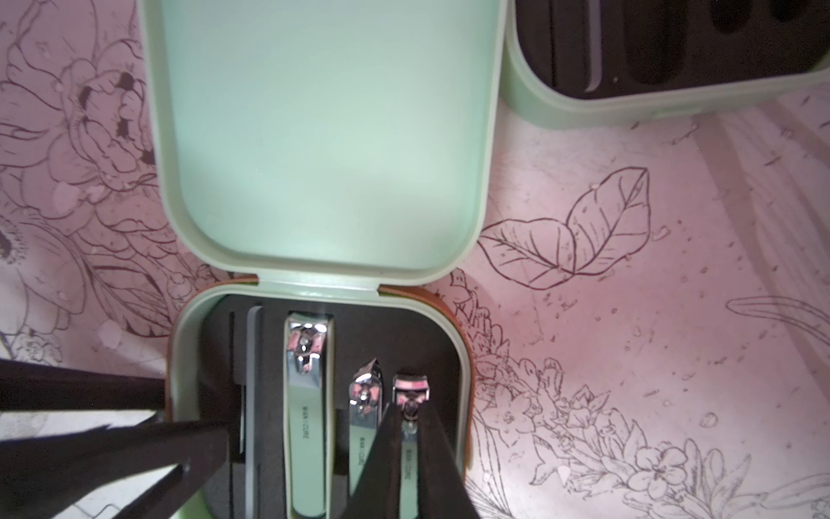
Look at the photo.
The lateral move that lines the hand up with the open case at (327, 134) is three centimetres left.
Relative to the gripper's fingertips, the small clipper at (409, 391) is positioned zero centimetres left, zero centimetres up and one centimetre forward.
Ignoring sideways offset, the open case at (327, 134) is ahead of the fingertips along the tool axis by four centimetres.
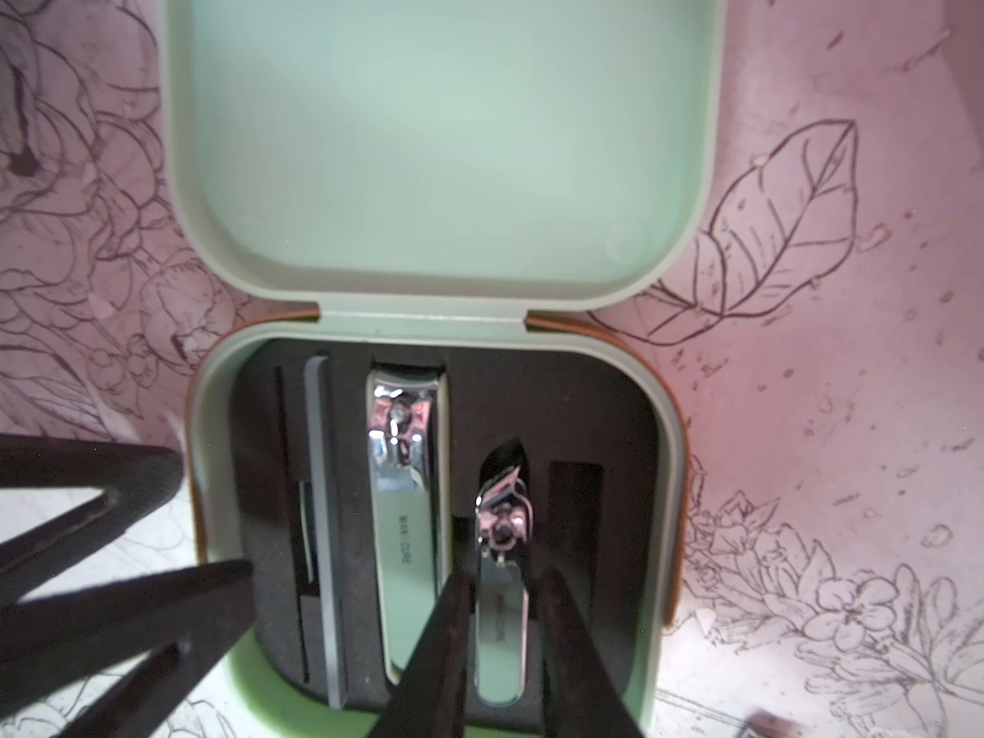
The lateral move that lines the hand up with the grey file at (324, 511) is four centimetres left.
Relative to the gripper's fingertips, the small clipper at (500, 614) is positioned zero centimetres left, one centimetre down and zero centimetres forward.
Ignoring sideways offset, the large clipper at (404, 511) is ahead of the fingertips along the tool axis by one centimetre.
